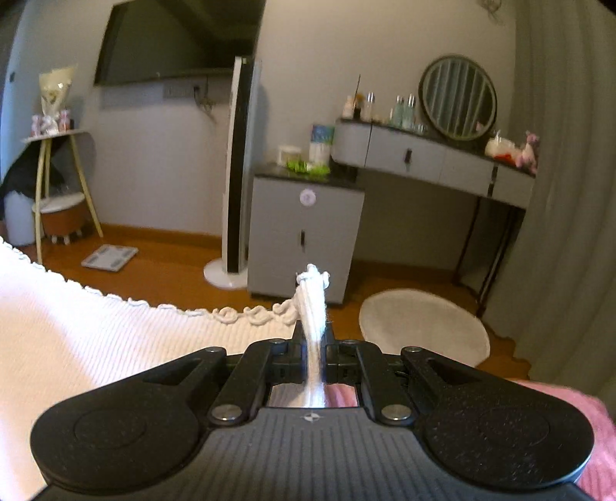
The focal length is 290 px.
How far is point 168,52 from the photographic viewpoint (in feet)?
3.342

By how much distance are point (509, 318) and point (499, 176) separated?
612mm

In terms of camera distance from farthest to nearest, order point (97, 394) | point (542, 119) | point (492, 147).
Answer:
1. point (492, 147)
2. point (542, 119)
3. point (97, 394)

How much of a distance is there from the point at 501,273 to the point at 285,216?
0.993 meters

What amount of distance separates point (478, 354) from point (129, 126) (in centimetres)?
208.5

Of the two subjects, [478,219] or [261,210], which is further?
[478,219]

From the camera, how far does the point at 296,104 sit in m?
1.173

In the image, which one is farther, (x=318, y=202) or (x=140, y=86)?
(x=140, y=86)

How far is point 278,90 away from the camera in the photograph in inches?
45.13

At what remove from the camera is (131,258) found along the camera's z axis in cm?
132.7

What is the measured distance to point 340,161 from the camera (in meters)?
1.006

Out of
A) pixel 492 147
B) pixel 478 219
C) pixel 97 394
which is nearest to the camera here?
pixel 97 394

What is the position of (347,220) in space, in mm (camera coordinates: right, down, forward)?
(113, -150, 1020)

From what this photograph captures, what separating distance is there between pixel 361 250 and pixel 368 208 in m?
0.232

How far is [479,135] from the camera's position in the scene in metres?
1.138

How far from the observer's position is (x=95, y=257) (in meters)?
1.240

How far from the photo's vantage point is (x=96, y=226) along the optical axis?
1430 mm

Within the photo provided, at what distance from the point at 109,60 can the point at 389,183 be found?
1699 mm

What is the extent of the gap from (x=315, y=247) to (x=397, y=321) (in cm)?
46.9

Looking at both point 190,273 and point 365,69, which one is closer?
point 365,69

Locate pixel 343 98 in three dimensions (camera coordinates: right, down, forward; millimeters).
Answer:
(130, -741, 1150)

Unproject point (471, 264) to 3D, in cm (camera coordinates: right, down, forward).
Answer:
(86.6, 1.3, 144.0)

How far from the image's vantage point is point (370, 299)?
128.8 centimetres
